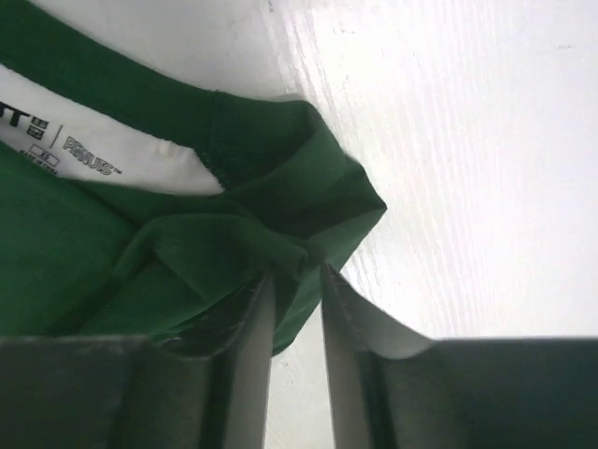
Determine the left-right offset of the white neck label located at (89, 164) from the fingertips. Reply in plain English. I'd say 3.3 in left.
